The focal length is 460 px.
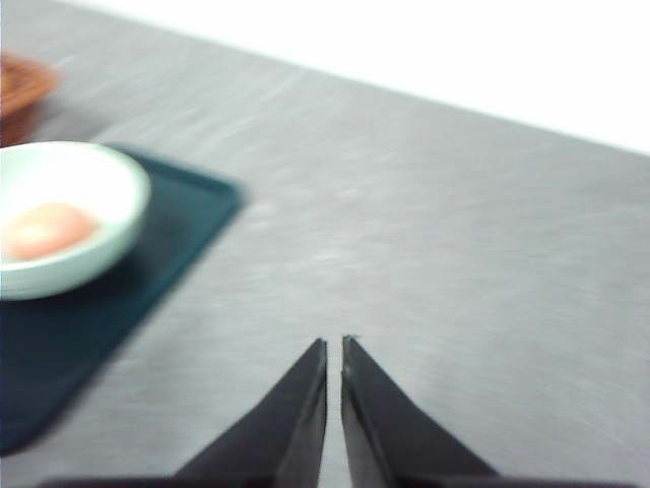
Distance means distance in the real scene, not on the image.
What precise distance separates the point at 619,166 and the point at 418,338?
42.8 centimetres

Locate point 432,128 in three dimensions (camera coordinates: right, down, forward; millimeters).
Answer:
(128, -148, 598)

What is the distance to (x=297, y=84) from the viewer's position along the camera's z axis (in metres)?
0.640

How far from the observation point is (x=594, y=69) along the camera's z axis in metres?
0.563

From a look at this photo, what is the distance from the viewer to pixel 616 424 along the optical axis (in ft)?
1.005

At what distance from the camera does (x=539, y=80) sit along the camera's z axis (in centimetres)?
59.0

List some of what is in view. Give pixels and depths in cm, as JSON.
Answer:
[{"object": "egg", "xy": [48, 231], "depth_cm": 30.3}, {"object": "tray", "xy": [153, 265], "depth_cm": 35.0}, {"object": "green bowl", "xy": [90, 254], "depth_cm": 28.6}]

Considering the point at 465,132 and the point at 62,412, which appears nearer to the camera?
the point at 62,412

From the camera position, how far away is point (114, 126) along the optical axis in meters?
0.498

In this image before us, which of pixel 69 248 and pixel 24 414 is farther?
pixel 69 248

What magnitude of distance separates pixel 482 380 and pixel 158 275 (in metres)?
0.245

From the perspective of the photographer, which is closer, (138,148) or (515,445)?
(515,445)

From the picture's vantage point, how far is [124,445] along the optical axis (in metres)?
0.252

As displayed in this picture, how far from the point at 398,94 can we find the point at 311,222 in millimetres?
331

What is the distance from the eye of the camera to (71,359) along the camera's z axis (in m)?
0.283

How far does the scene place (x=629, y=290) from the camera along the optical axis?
16.22 inches

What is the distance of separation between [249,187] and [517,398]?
29.5cm

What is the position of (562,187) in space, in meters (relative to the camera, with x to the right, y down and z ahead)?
(0.263, -0.064, 0.533)
